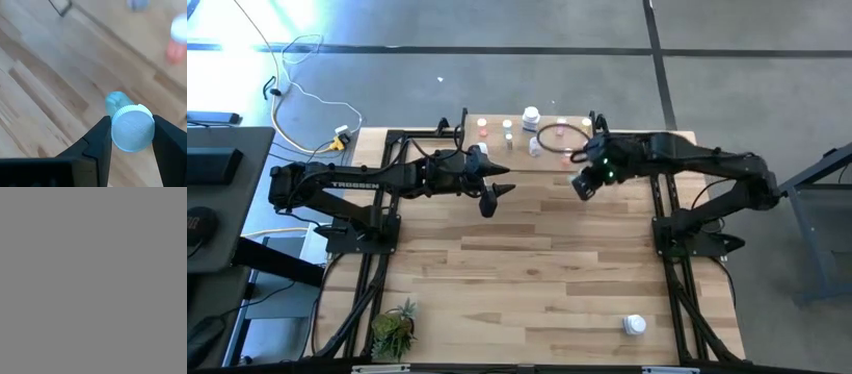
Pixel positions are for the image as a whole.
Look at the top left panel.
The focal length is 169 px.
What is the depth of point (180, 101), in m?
0.353
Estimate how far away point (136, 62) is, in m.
0.385
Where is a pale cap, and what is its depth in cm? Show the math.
Location: (127, 123)
Opposite edges: (132, 105), (132, 151)
Apparent span = 151 - 105 = 46 px
Physical span ≈ 2.7 cm
Distance = focal length × physical span / apparent span = 169 × 2.7 / 46 = 9.9 cm
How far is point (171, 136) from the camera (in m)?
0.075
